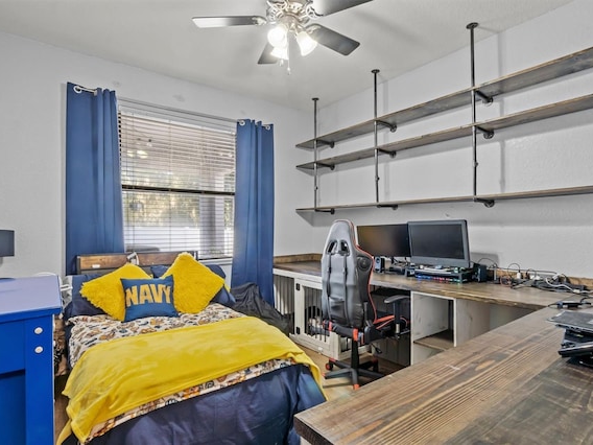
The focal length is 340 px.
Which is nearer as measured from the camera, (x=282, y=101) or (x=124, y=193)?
(x=124, y=193)

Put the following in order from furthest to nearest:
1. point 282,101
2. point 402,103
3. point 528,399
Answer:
point 282,101 > point 402,103 > point 528,399

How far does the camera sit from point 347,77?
3.29 metres

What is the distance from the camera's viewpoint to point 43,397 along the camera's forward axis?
1.06 m

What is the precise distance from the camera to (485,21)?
2.35 meters

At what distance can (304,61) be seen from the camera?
2944 mm

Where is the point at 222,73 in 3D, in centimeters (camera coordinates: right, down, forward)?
(-69, -141, 320)

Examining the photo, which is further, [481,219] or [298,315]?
[298,315]

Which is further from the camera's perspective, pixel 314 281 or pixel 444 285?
pixel 314 281

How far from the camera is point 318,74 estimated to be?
3.22 m

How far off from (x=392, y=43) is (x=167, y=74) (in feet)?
6.81

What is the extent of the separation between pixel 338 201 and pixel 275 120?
47.4 inches

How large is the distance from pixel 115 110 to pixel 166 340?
6.87ft

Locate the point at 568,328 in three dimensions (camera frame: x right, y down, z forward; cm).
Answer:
(76, 30, 92)

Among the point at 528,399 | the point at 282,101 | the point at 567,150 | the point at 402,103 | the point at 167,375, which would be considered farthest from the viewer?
the point at 282,101

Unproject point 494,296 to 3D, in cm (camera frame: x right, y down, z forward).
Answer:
(113, 42, 189)

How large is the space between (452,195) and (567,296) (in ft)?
3.89

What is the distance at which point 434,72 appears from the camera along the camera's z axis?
2932mm

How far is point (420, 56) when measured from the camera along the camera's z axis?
9.40 feet

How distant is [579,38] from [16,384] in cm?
334

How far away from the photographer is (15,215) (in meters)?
2.61

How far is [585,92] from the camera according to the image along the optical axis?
82.3 inches

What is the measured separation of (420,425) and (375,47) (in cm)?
280
